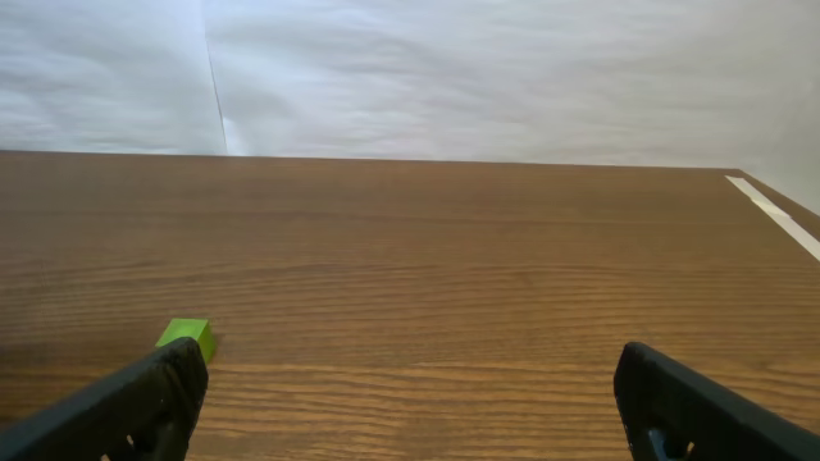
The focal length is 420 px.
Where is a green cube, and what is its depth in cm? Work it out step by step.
Position in the image: (183, 327)
Edges: (167, 328), (214, 343)
Size in pixels = sqrt((214 - 167)**2 + (343 - 328)**2) = 49 px
Physical size ~ 3.4 cm
Depth = focal length * physical size / size in pixels = 420 * 3.4 / 49 = 29.1 cm
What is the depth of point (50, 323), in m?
0.334
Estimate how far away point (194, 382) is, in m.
0.094
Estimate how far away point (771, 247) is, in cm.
47.7
